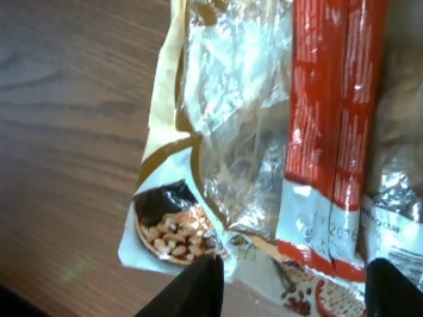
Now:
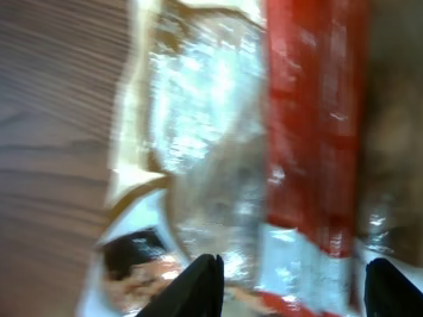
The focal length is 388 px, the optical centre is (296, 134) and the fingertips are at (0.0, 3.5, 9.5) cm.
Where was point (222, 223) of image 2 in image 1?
[245, 179]
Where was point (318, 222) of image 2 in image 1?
[333, 180]
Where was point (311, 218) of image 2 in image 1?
[327, 176]
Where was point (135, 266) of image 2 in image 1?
[166, 215]
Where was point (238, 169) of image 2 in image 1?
[263, 131]
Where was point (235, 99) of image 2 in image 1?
[261, 67]
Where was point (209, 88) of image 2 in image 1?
[237, 57]
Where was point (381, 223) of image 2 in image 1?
[389, 183]
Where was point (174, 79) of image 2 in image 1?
[206, 47]
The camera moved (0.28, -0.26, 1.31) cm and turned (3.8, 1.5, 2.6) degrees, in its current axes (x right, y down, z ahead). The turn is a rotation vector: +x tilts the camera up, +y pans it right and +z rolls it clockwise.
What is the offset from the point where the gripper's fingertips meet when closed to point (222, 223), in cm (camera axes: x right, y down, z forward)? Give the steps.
In image 1: (245, 179)
Lens distortion: small
Without the rotation = (245, 179) rotated by (-3.8, -1.5, -2.6) degrees = (237, 208)
Shift in x = 237 − 222 = 15 px
Pixels from centre = 237 − 296 = -59 px
Depth = (focal length × move right − pixels from centre × move ahead) ÷ shift = (388 × 0.28 − (-59) × 1.31) ÷ 15 = (108.64 − (-77.29)) ÷ 15 = 185.93 ÷ 15 = 12.4 cm
Right of the camera = (x − centre x) × depth ÷ focal length = (222 − 296) × 12.4 ÷ 388 = -2.4 cm
Down from the camera = (y − centre y) × depth ÷ focal length = (223 − 134) × 12.4 ÷ 388 = 2.8 cm
Offset = (right, down, depth) − fingertips = (-2.4, 2.8, 12.4) − (0.0, 3.5, 9.5) = (-2.4, -0.7, 2.9) cm
Between the fingers? no
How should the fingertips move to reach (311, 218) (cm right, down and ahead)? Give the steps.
In image 1: (327, 176)
Lens distortion: small
Without the rotation = (327, 176) rotated by (-3.8, -1.5, -2.6) degrees = (320, 201)
Shift in y = 201 − 218 = -17 px
Pixels from centre = 201 − 134 = 67 px
Depth = (focal length × move down − pixels from centre × move ahead) ÷ shift = (388 × (-0.26) − 67 × 1.31) ÷ (-17) = (-100.88 − 87.77) ÷ (-17) = -188.65 ÷ (-17) = 11.1 cm
Right of the camera = (x − centre x) × depth ÷ focal length = (311 − 296) × 11.1 ÷ 388 = 0.4 cm
Down from the camera = (y − centre y) × depth ÷ focal length = (218 − 134) × 11.1 ÷ 388 = 2.4 cm
Offset = (right, down, depth) − fingertips = (0.4, 2.4, 11.1) − (0.0, 3.5, 9.5) = (0.4, -1.1, 1.6) cm
Between the fingers? no
